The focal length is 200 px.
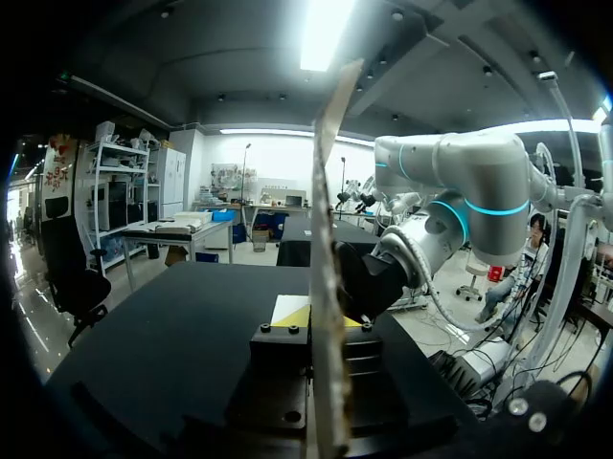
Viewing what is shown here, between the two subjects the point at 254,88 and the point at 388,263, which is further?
the point at 254,88

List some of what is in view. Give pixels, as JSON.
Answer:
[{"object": "cardboard panel", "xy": [326, 219]}]

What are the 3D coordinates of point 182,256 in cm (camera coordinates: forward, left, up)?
(173.3, 136.0, -20.7)

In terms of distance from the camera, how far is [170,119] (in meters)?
2.826

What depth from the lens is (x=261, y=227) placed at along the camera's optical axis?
161.40 inches

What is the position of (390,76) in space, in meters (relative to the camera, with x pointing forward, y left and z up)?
(2.043, -1.068, 2.297)

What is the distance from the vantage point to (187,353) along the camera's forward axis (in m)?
0.258

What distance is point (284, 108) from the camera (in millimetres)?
3789

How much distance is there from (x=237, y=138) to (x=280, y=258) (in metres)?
4.109

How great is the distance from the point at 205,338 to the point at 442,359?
4.542 ft

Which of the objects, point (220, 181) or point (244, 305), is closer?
point (244, 305)

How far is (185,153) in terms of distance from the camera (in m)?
3.391

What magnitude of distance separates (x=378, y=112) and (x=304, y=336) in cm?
511.5

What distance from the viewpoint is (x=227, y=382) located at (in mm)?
224

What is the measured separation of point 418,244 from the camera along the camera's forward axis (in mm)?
254

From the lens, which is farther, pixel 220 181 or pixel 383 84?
pixel 220 181

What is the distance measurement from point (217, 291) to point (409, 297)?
173.6cm

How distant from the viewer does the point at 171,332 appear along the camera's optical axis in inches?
11.71
